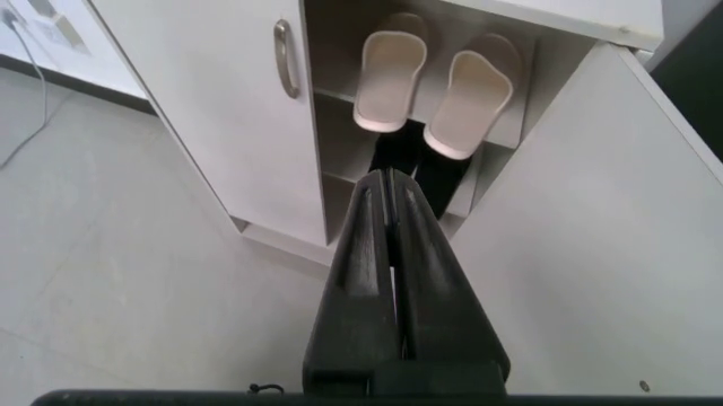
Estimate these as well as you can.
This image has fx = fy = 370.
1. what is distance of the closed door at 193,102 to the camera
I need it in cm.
The depth is 57.2cm.
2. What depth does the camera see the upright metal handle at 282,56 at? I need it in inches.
That's 16.3in.
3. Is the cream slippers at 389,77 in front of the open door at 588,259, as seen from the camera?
No
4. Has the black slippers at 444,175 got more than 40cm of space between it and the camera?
Yes
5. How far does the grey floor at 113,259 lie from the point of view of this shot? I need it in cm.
Roughly 110.7cm.
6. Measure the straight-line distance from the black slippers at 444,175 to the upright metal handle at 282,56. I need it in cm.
44.7cm
